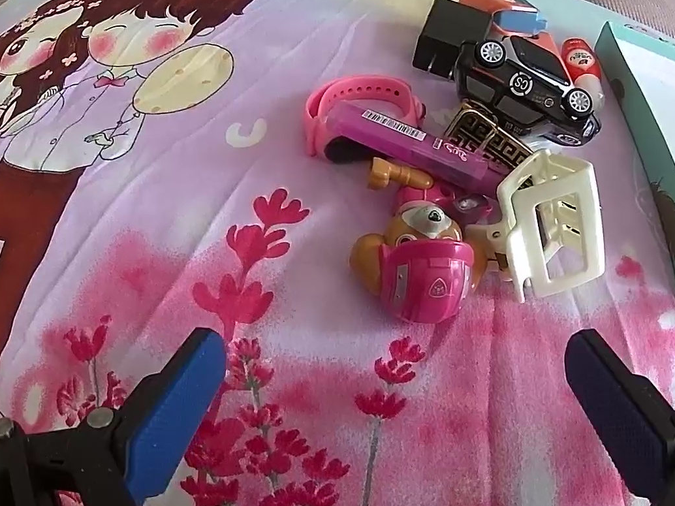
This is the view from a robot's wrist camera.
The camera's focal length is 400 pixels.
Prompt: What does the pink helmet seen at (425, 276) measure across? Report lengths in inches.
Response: around 1.2 inches

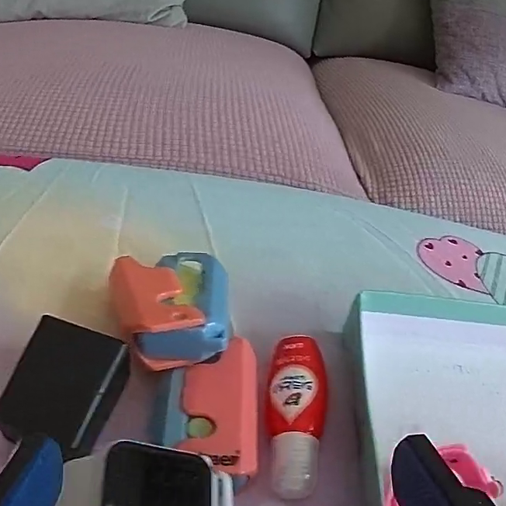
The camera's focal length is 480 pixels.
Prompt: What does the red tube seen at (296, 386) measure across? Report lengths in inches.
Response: around 1.0 inches

